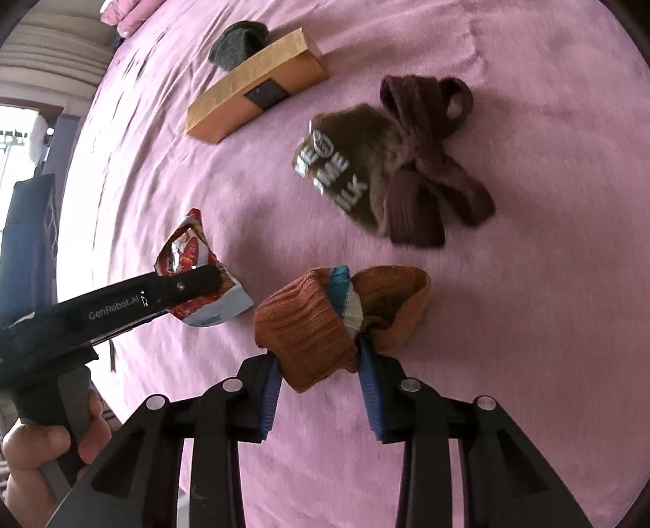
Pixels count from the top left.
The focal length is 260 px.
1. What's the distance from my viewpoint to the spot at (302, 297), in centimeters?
10.4 centimeters, roughly.
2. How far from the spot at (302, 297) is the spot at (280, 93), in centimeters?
Just about 16.4 centimeters.
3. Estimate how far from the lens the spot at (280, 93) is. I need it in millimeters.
170 millimeters, roughly.
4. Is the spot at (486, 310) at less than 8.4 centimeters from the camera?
No.
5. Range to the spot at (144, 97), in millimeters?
Roughly 312 millimeters.
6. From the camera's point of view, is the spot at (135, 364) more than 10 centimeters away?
Yes.
